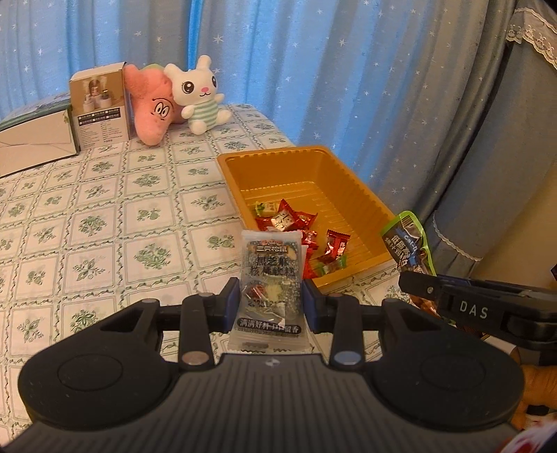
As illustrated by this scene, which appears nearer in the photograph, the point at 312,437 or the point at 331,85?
the point at 312,437

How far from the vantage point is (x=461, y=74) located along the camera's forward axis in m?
0.70

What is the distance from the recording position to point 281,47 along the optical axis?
710 millimetres

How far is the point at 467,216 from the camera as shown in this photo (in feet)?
3.04

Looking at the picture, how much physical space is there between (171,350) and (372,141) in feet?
3.56

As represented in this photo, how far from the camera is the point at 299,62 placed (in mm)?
754

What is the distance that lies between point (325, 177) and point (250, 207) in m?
0.15

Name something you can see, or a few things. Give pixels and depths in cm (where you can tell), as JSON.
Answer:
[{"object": "flat box", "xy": [35, 143]}, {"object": "cardboard box", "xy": [99, 104], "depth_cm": 44.8}, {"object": "white rabbit plush", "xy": [196, 93], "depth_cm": 52.2}, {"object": "clear black-printed sesame snack packet", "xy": [269, 275]}, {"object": "orange tray", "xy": [362, 194], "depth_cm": 39.8}, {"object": "pink plush", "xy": [153, 104], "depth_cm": 51.8}]

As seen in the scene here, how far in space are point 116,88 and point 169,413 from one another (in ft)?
2.02

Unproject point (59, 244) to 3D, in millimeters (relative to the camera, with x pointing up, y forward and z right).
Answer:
(-38, 306, -334)

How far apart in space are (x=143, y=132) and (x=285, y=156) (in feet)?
1.05

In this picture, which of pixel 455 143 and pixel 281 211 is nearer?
pixel 281 211

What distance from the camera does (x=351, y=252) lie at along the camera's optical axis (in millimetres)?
381

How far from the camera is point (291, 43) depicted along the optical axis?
701 millimetres

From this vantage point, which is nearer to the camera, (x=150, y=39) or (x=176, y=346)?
(x=176, y=346)

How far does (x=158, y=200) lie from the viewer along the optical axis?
15.98 inches

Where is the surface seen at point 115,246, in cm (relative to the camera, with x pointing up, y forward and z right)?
(-3.7, 32.9, -22.8)

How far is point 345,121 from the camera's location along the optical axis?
89.4cm
